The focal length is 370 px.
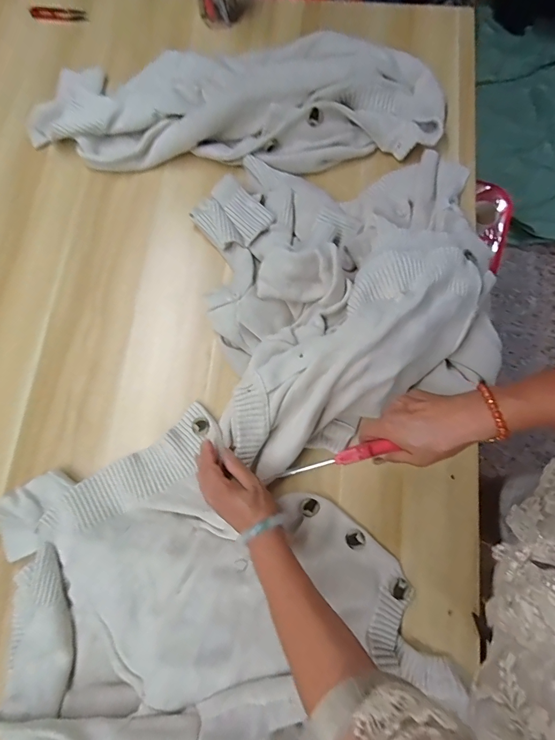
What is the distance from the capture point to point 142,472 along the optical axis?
53.5 cm

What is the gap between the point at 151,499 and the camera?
1.705 feet

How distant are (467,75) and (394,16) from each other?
0.206 metres

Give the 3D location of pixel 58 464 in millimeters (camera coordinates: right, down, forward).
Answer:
(-322, 139, 545)

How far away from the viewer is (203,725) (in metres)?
0.415

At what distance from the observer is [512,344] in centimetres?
132.3

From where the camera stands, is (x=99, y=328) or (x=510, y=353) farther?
(x=510, y=353)

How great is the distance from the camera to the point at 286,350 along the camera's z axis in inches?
20.79

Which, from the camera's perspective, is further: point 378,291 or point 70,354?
point 70,354

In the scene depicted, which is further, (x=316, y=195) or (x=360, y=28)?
(x=360, y=28)

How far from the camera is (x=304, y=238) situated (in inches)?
24.25

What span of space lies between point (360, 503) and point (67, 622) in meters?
0.420

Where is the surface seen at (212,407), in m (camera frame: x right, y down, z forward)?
(-0.098, 0.057, 0.565)

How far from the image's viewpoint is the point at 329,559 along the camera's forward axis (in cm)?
50.6

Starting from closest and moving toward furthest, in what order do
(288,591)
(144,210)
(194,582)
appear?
1. (288,591)
2. (194,582)
3. (144,210)

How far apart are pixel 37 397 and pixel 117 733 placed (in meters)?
0.435

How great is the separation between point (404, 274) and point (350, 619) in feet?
1.507

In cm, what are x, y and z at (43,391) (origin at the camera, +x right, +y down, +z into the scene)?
(-36.0, 3.3, 57.2)

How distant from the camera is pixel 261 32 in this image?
2.418 feet

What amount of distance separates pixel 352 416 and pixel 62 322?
0.480 meters

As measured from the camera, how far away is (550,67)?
5.181 feet

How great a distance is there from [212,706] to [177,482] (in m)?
0.256

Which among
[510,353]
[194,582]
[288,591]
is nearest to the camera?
[288,591]
